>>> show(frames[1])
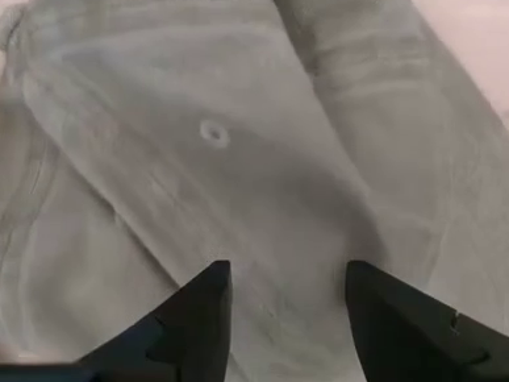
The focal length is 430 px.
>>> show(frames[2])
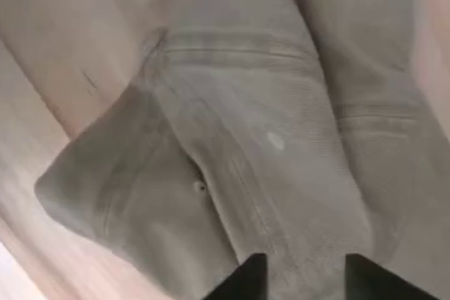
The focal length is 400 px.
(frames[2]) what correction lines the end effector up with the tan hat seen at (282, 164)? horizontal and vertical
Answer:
Shift it 0.6 centimeters to the left and 1.2 centimeters up.
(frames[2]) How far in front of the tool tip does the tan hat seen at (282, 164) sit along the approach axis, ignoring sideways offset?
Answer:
7.5 centimeters along the approach axis.
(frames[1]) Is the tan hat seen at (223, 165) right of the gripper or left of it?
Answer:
I'd say left.
